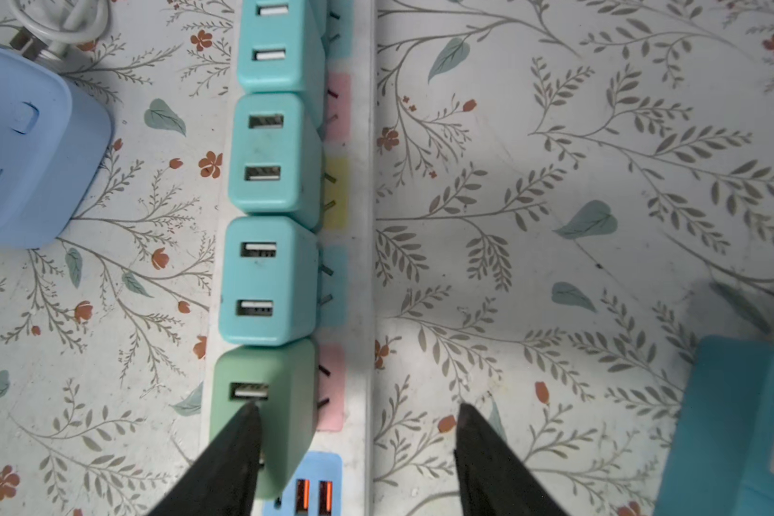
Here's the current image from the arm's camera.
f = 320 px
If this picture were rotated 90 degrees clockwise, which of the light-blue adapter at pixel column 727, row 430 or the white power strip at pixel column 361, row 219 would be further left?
The light-blue adapter.
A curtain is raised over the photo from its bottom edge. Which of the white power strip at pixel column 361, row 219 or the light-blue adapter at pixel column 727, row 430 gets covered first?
The light-blue adapter.
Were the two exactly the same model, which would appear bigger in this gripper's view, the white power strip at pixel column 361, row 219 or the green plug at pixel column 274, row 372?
The green plug.
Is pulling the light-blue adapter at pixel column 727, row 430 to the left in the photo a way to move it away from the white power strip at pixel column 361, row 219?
No.
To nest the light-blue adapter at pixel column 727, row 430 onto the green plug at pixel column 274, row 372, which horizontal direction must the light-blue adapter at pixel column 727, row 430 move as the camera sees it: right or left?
Left.
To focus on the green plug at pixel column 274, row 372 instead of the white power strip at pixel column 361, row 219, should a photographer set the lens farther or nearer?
Nearer.
